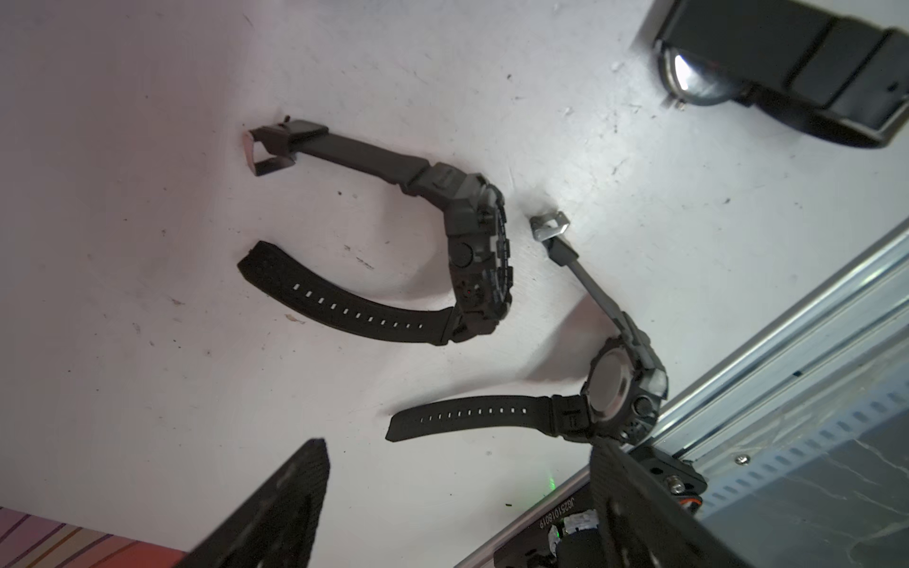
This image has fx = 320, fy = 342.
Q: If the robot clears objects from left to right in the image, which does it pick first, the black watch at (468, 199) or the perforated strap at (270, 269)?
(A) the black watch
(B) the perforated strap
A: (B)
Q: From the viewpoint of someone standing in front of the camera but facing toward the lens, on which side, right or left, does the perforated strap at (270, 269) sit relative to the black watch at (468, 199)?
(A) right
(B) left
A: (A)
